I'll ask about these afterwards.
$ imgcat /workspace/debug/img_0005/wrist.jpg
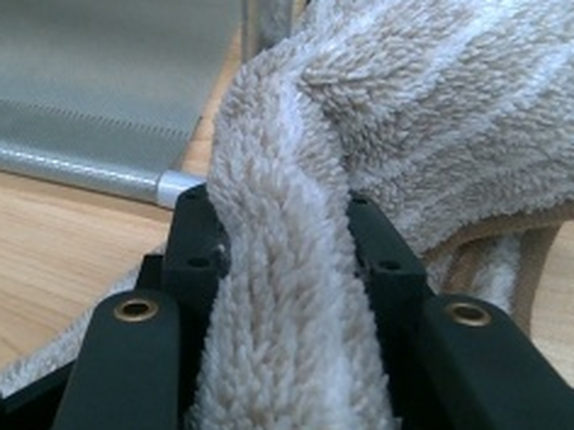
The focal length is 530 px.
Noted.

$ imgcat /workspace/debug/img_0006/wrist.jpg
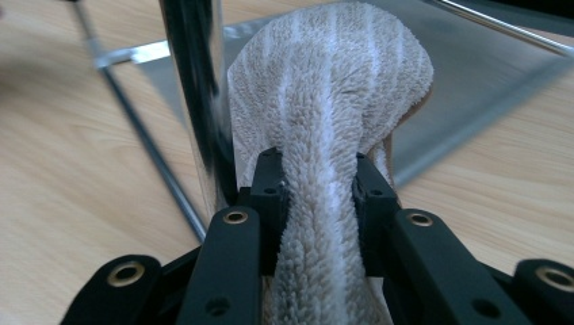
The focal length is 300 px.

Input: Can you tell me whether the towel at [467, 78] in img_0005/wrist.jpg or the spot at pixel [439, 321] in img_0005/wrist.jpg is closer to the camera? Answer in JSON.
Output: {"value": "spot at pixel [439, 321] in img_0005/wrist.jpg"}
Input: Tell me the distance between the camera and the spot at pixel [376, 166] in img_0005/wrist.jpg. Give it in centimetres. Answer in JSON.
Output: {"value_cm": 11.0}
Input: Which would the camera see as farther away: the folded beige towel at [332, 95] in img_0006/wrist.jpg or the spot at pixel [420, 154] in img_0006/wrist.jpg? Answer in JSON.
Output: {"value": "spot at pixel [420, 154] in img_0006/wrist.jpg"}
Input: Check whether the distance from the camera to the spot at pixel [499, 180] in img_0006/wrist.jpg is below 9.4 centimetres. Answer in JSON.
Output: {"value": false}
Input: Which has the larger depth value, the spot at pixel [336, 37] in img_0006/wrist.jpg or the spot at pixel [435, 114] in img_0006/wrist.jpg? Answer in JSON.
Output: {"value": "spot at pixel [435, 114] in img_0006/wrist.jpg"}
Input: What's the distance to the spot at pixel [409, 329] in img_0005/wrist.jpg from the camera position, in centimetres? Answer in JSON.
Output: {"value_cm": 7.9}
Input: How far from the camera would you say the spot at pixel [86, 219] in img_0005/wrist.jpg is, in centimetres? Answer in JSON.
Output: {"value_cm": 15.6}
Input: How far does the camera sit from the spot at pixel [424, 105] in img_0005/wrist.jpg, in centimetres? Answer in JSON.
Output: {"value_cm": 10.1}
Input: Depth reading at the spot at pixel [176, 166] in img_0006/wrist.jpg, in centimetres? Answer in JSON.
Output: {"value_cm": 20.0}
